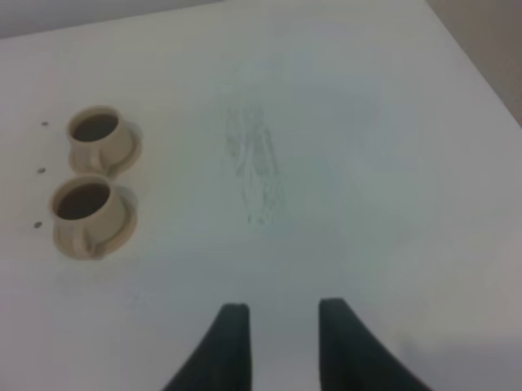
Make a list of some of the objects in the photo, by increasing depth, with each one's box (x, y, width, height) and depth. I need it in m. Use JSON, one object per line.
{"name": "beige saucer", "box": [54, 196, 83, 64], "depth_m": 0.443}
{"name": "beige cup", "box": [50, 174, 82, 85], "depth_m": 0.445}
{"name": "beige cup", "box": [67, 106, 69, 69], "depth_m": 0.469}
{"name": "beige saucer", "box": [69, 132, 73, 46], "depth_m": 0.509}

